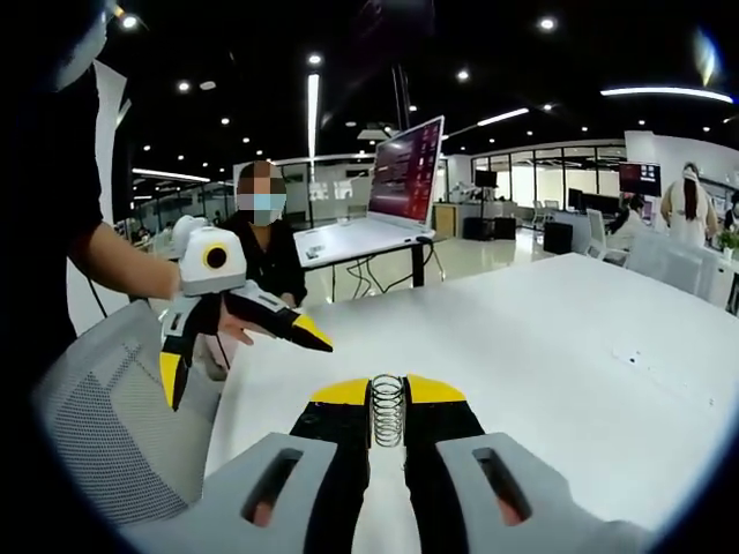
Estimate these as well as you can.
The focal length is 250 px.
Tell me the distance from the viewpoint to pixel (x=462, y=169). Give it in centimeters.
Its depth is about 529.0 centimeters.
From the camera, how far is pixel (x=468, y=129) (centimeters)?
Estimated at 460.4 centimeters.
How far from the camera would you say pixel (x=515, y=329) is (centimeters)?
38.1 centimeters from the camera.
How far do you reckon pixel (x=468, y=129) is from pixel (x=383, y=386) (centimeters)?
Approximately 589.7 centimeters.
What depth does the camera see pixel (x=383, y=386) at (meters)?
Looks like 0.114 meters.
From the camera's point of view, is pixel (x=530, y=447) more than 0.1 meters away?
Yep.
